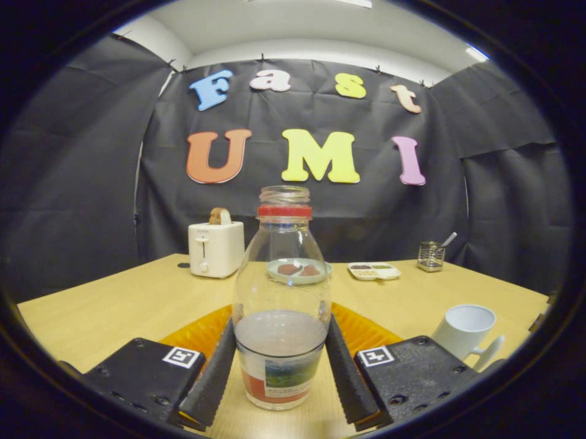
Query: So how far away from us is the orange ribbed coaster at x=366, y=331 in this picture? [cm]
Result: About 9.0 cm
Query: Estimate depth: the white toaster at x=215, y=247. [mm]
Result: About 482 mm
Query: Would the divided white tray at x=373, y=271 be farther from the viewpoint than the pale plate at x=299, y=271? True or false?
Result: True
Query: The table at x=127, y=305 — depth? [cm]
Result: About 24.2 cm
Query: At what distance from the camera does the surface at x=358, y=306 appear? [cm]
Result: About 33.1 cm
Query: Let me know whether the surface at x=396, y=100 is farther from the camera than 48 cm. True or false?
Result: True
